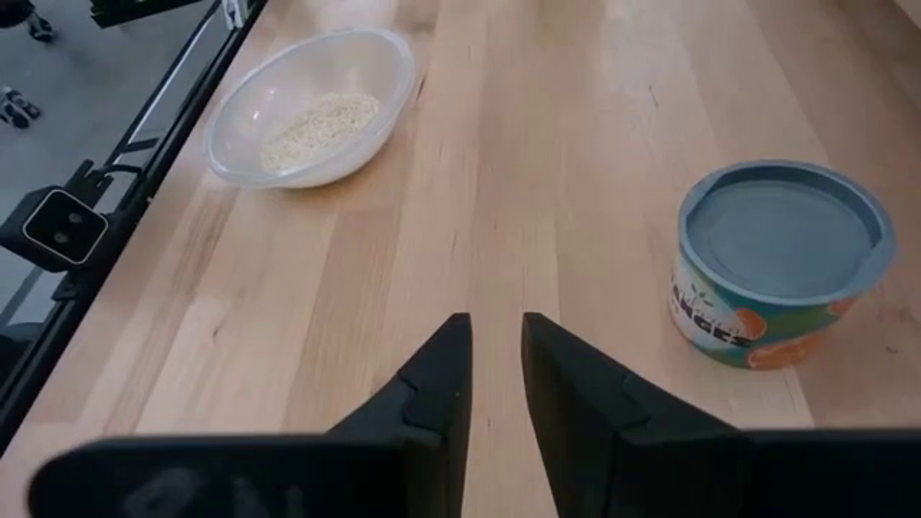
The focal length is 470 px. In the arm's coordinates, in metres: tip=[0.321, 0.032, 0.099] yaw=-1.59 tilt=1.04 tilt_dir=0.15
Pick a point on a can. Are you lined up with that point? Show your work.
Can: pixel (785, 229)
Where the gripper would land if it went straight down: (558, 462)
Error right in the image ≈ 0.098 m
Error up in the image ≈ 0.063 m
Image right, in the arm's axes = (cos(yaw), sin(yaw)) = (cos(-1.59), sin(-1.59)) = (-0.019, -1.000)
Image up, in the arm's axes = (-sin(yaw), cos(yaw)) = (1.000, -0.019)
Move = error right × image right + error up × image up = 0.098 × (-0.019, -1.000) + 0.063 × (1.000, -0.019) = (0.061, -0.099) m
Goal = tip + move = (0.321, 0.032) + (0.061, -0.099) = (0.382, -0.067) m
Length of the move = √(0.061² + (-0.099)²) = 0.116 m
Lined up (within 0.02 m)? 0.116 ≥ 0.02, so no
